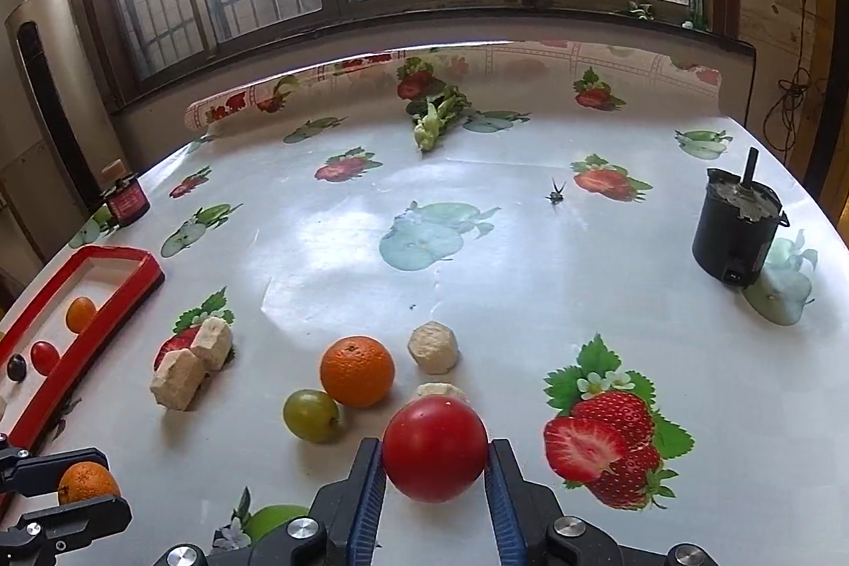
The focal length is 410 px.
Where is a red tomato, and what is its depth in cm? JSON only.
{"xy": [434, 446], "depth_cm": 10.5}
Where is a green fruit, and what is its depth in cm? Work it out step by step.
Location: (312, 416)
Edges: (310, 389), (310, 441)
Span in the image = 441 - 389 = 52 px
Physical span: about 2.5 cm
Distance from the camera = focal length * physical span / span in the image = 410 * 2.5 / 52 = 19.7 cm
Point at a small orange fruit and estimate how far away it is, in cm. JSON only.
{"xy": [94, 476], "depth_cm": 13.0}
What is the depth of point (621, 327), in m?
0.216
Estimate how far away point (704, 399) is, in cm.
17.8
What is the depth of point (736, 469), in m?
0.150
